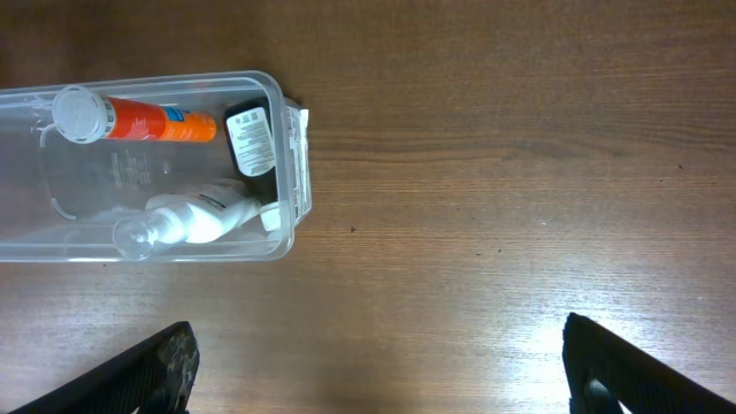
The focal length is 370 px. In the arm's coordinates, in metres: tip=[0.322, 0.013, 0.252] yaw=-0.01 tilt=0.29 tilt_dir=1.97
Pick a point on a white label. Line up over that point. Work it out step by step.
White label: pixel (251, 138)
Spot straight below the gripper: (398, 198)
Offset right in the image ≈ -0.123 m
Offset up in the image ≈ 0.054 m
Image right, in the arm's axes = (cos(yaw), sin(yaw)) = (cos(-0.01), sin(-0.01)) = (1.000, -0.010)
Image up, in the arm's axes = (-sin(yaw), cos(yaw)) = (0.010, 1.000)
Move = offset right × image right + offset up × image up = -0.123 × (1.000, -0.010) + 0.054 × (0.010, 1.000) = (-0.122, 0.055) m
New position = tip + move = (0.322, 0.013) + (-0.122, 0.055) = (0.200, 0.068) m
Distance to move = √((-0.122)² + 0.055²) = 0.134 m
Already lined up (within 0.02 m)? 0.134 ≥ 0.02, so no
